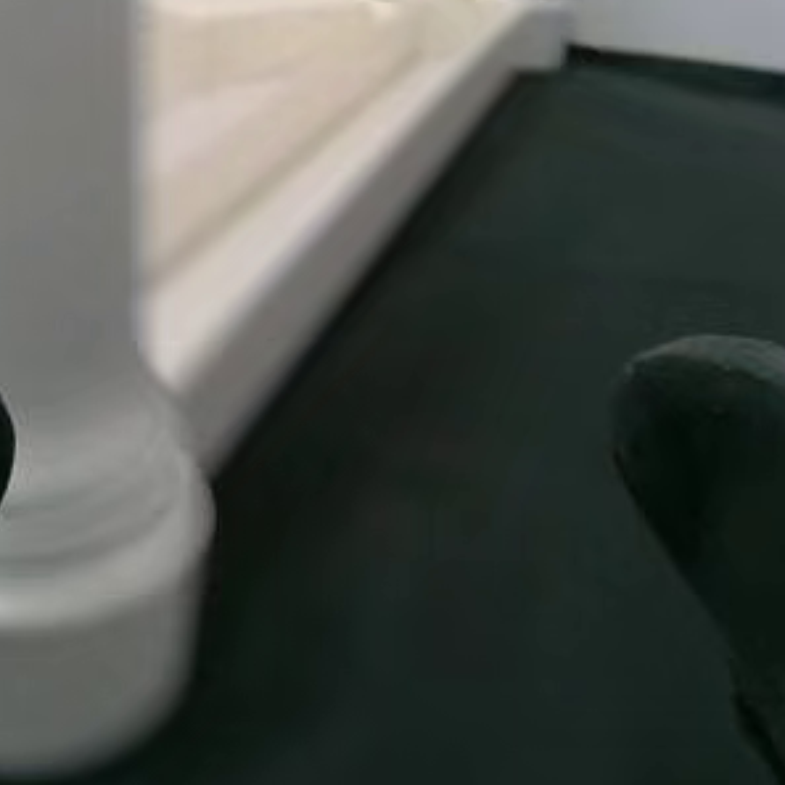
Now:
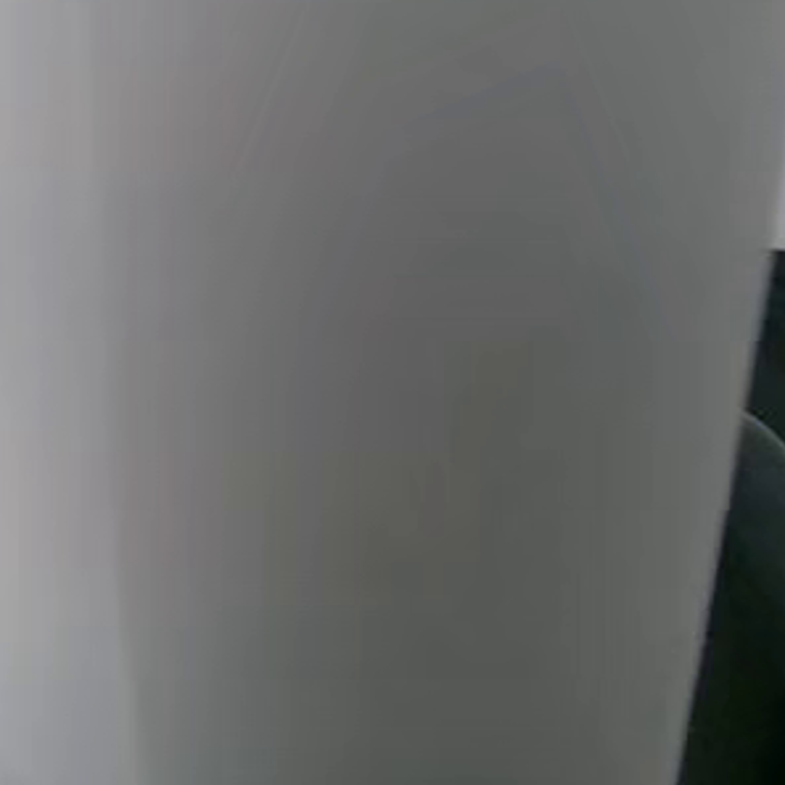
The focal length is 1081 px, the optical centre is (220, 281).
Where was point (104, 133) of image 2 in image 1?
out of view
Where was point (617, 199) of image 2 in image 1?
out of view
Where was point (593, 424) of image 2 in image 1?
out of view
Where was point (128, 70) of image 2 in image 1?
out of view
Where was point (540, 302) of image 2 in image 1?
out of view
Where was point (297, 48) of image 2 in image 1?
out of view
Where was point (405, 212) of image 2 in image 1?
out of view
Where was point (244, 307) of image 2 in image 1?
out of view
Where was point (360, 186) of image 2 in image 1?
out of view
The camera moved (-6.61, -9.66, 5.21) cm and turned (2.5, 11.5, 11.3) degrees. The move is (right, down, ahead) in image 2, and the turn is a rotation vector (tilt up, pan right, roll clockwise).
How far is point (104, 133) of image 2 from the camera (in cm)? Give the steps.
Same point in image 1: out of view, so can't triangulate
Estimated depth ≈ 5.2 cm
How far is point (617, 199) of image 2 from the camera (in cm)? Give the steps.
Same point in image 1: out of view, so can't triangulate
Estimated depth ≈ 5.4 cm
